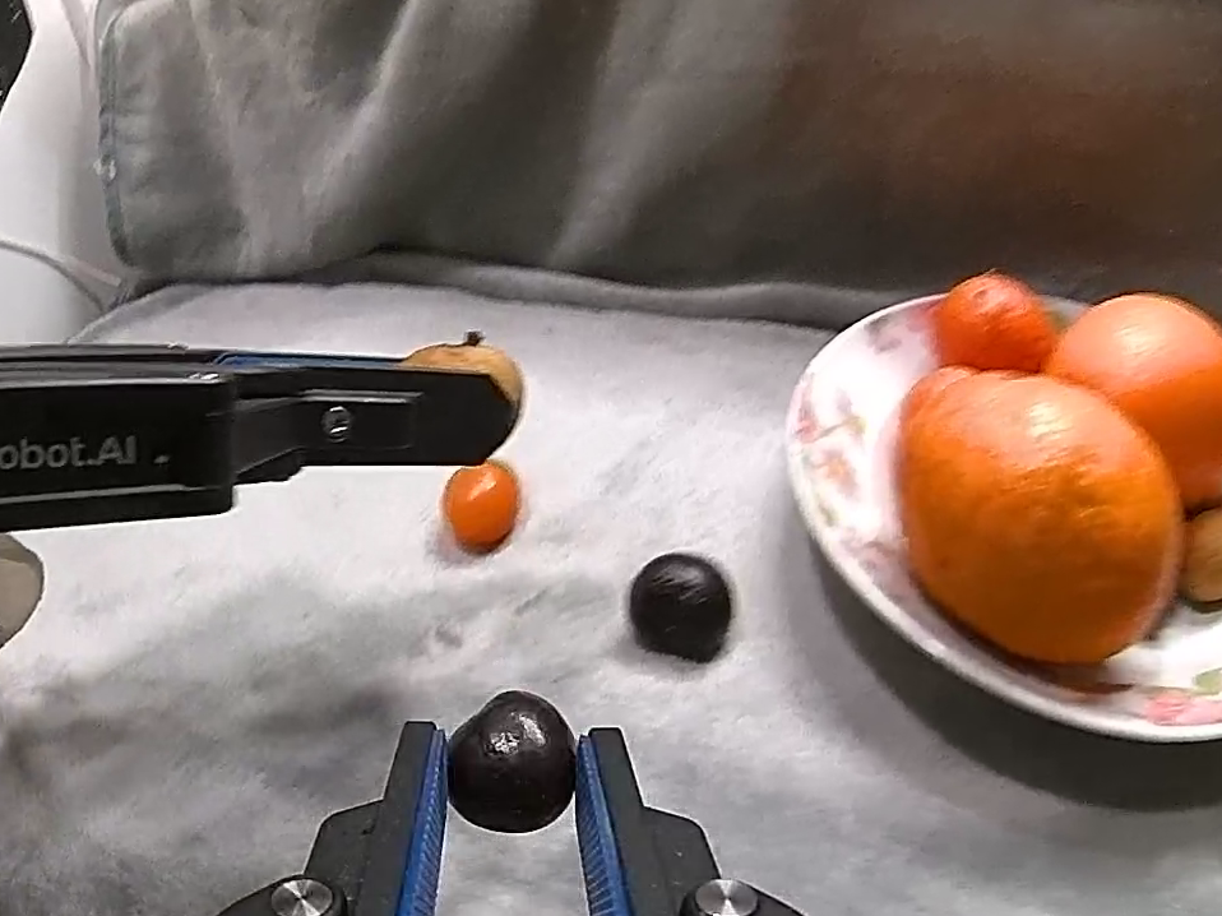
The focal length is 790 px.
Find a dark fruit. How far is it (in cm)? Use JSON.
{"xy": [513, 755], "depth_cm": 12.1}
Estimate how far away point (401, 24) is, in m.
0.28
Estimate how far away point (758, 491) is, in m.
0.23
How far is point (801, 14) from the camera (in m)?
0.20
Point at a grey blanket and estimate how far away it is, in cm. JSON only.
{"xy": [160, 738], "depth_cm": 20.7}
